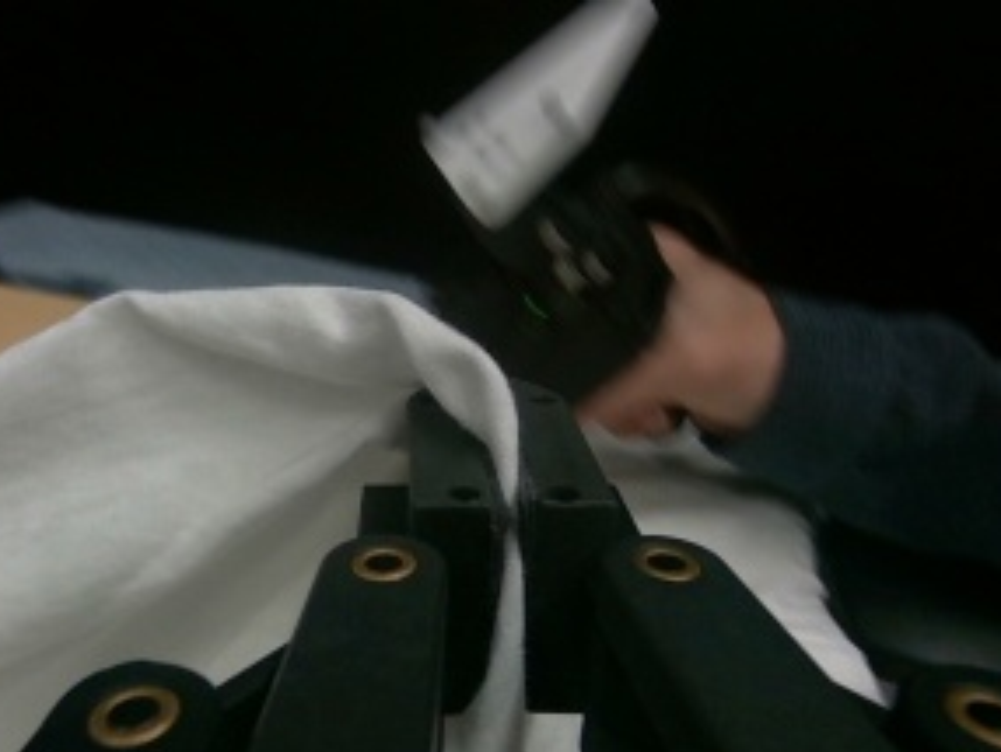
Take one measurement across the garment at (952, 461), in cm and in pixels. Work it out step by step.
Physical size ≈ 8.8 cm
Edge pixels: (925, 551), (986, 354)
Size in pixels = √((986 - 925)² + (551 - 354)²) = 206 px
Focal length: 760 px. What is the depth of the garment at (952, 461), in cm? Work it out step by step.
Distance = focal length × physical size / size in pixels = 760 × 8.8 / 206 = 32.5 cm
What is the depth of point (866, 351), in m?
0.300
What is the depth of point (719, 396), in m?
0.299
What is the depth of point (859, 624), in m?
0.313
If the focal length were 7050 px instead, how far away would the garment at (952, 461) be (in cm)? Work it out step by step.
Distance = focal length × physical size / size in pixels = 7050 × 8.8 / 206 = 301.2 cm
